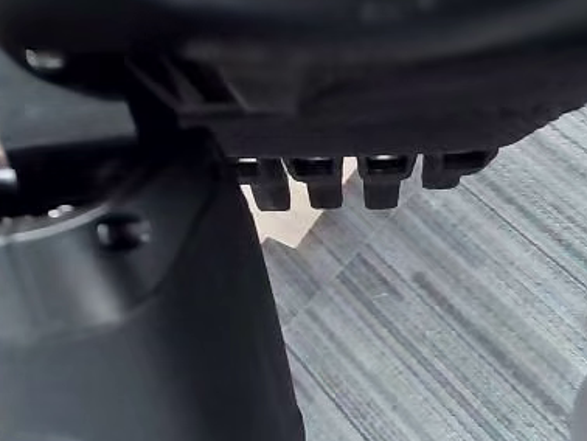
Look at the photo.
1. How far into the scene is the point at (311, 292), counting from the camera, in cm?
approximately 64.9 centimeters
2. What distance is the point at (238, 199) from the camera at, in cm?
approximately 7.0 centimeters
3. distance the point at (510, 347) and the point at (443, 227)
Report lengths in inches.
approximately 6.6 inches
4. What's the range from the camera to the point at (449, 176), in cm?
approximately 10.6 centimeters
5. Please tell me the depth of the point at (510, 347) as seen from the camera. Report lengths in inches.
approximately 20.8 inches
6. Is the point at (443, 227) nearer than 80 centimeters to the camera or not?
yep
